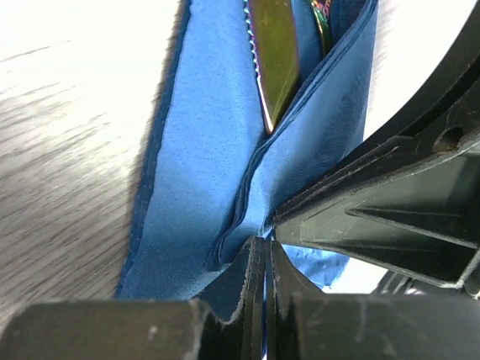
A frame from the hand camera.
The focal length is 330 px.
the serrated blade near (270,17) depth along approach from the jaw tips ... 3 cm.
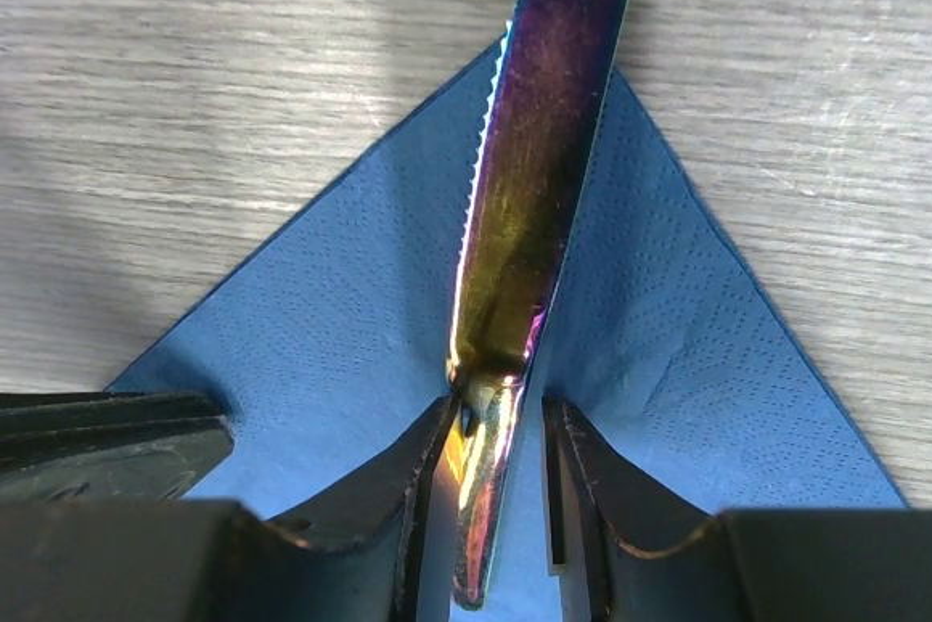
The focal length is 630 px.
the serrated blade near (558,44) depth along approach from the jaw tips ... 1 cm.
